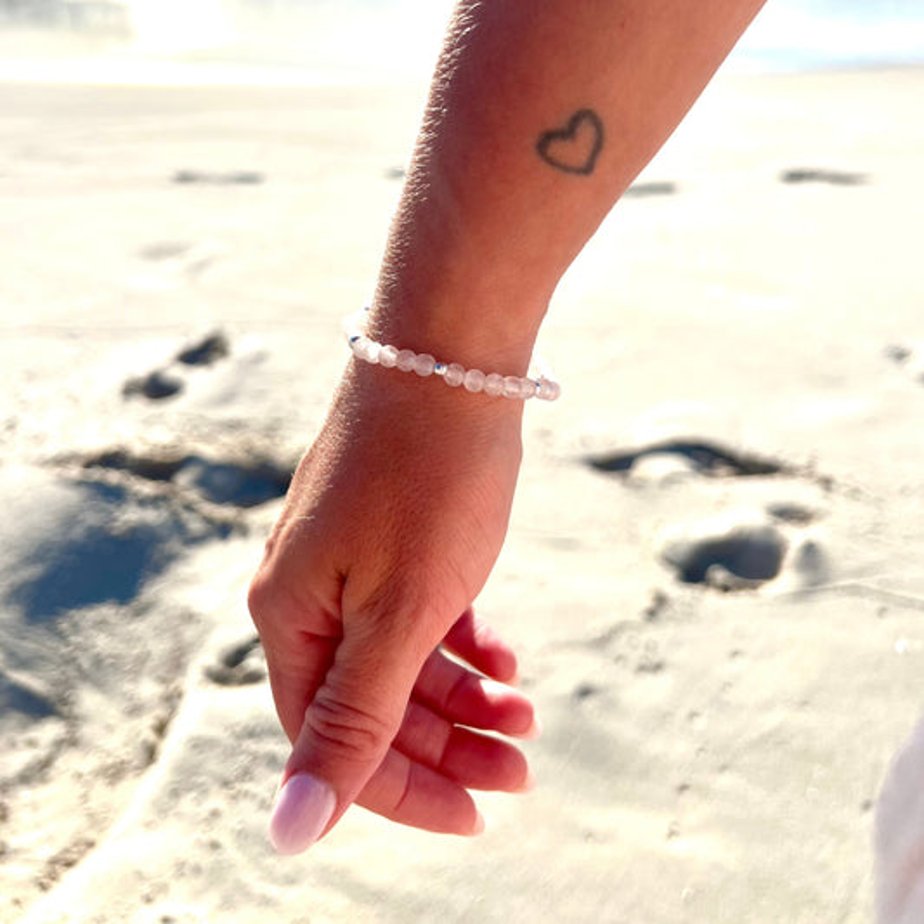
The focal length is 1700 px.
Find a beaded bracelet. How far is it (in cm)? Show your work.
Location: (448, 368)
Edge pixels: (347, 340), (557, 397)
Apparent size = √((557 - 347)² + (397 - 340)²) = 218 px
Real size ≈ 6.3 cm
Distance = focal length × real size / apparent size = 1700 × 6.3 / 218 = 49.1 cm
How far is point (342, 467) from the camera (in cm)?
49.4
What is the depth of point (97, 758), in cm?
67.7
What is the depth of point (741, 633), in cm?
71.9
